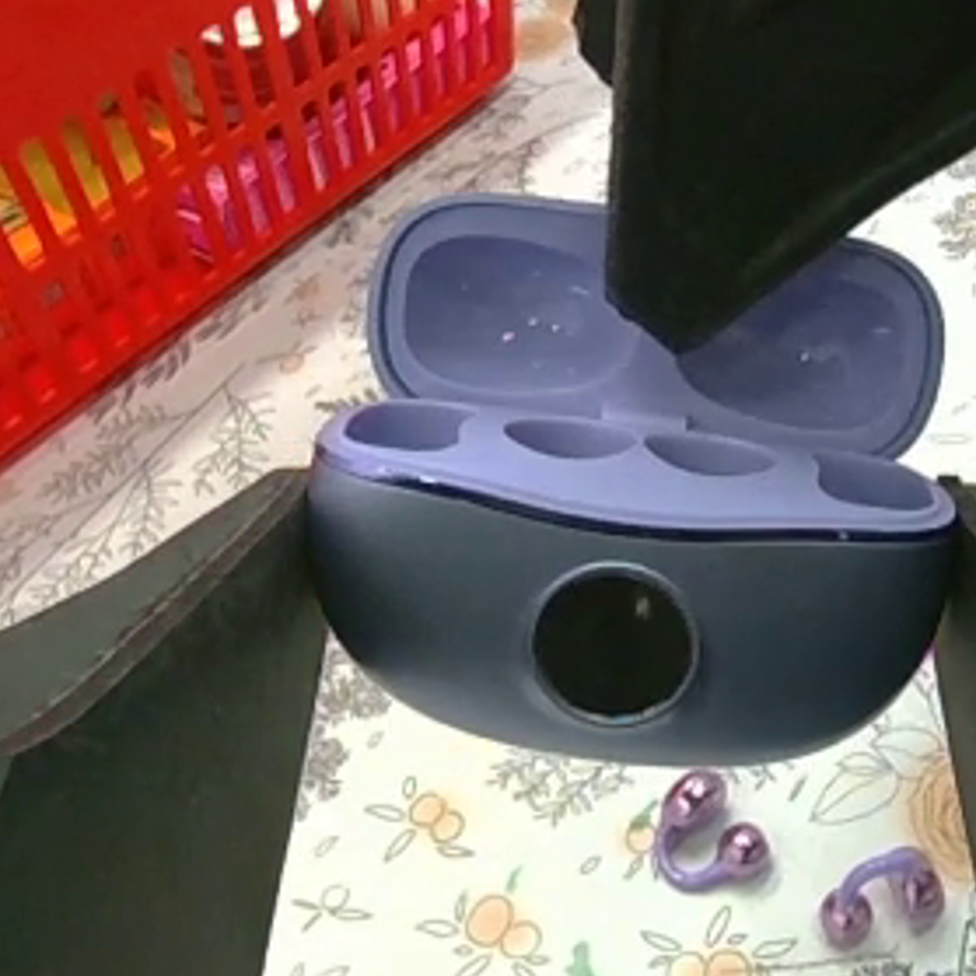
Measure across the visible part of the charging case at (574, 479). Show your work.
Physical span ≈ 6.0 cm
Edge pixels: (318, 444), (952, 531)
Apparent span = √((952 − 318)² + (531 − 444)²) = 640 px
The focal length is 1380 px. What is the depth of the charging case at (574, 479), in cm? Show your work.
Distance from the camera = focal length × physical span ÷ apparent span = 1380 × 6.0 ÷ 640 = 12.9 cm
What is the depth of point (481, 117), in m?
0.612
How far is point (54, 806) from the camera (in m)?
0.080
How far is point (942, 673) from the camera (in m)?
0.146
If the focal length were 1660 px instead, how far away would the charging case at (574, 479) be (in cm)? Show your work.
Distance from the camera = focal length × physical span ÷ apparent span = 1660 × 6.0 ÷ 640 = 15.6 cm
